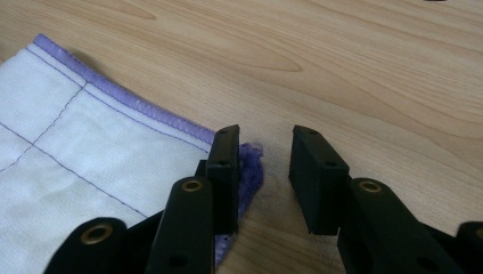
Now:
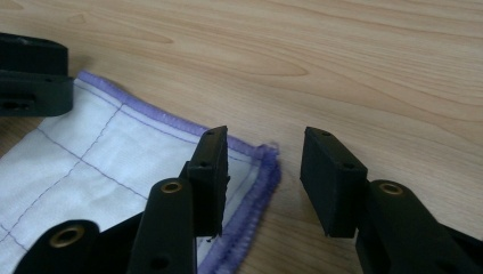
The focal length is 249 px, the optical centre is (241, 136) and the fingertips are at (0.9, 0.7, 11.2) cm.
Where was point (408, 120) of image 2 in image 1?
[401, 131]
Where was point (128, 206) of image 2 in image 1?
[88, 203]
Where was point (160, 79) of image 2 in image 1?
[137, 59]
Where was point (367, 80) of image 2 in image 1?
[363, 84]
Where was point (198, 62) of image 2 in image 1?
[183, 44]
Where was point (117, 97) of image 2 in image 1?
[80, 73]
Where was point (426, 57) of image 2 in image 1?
[424, 66]
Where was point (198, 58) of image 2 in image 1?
[183, 40]
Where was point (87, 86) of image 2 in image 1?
[41, 53]
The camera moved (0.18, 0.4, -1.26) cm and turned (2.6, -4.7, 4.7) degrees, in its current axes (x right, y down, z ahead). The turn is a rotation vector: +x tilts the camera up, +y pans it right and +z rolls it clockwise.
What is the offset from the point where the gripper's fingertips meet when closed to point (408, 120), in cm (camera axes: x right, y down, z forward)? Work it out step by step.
In image 1: (401, 131)
Lens distortion: small
Without the rotation = (401, 131) rotated by (-2.6, 4.7, -4.7) degrees = (431, 128)
Disparity in x = 431 - 408 = 23 px
Pixels from centre = 431 - 241 = 190 px
Depth = (focal length × move right - pixels from centre × move ahead) / disparity = (249 × 0.18 - 190 × (-1.26)) / 23 = (44.82 - (-239.4)) / 23 = 284.22 / 23 = 12.4 cm
Right of the camera ≈ 8.5 cm
Down from the camera ≈ -0.8 cm
From the fingertips = (right, down, depth) - fingertips = (8.5, -0.8, 12.4) - (0.9, 0.7, 11.2) = (7.6, -1.5, 1.2) cm
Between the fingers? no
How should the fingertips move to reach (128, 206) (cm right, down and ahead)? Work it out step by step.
In image 1: (88, 203)
Lens distortion: small
Without the rotation = (88, 203) rotated by (-2.6, 4.7, -4.7) degrees = (119, 223)
Disparity in y = 223 - 206 = 17 px
Pixels from centre = 223 - 136 = 87 px
Depth = (focal length × move down - pixels from centre × move ahead) / disparity = (249 × 0.4 - 87 × (-1.26)) / 17 = (99.6 - (-109.62)) / 17 = 209.22 / 17 = 12.3 cm
Right of the camera = (x - centre x) × depth / focal length = (128 - 241) × 12.3 / 249 = -5.6 cm
Down from the camera = (y - centre y) × depth / focal length = (206 - 136) × 12.3 / 249 = 3.5 cm
From the fingertips = (right, down, depth) - fingertips = (-5.6, 3.5, 12.3) - (0.9, 0.7, 11.2) = (-6.5, 2.8, 1.1) cm
Between the fingers? no
